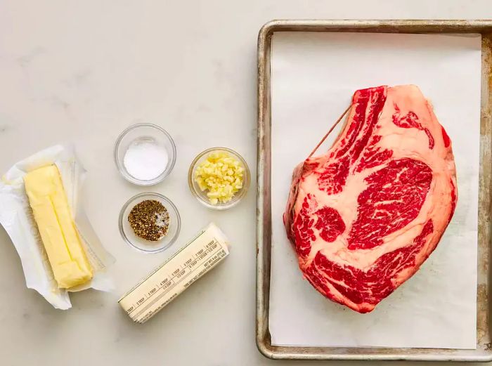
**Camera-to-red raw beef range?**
approximately 820 millimetres

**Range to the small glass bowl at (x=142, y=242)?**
approximately 898 millimetres

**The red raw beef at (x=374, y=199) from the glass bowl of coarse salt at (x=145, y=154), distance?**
approximately 236 millimetres

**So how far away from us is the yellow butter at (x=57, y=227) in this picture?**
approximately 864 millimetres

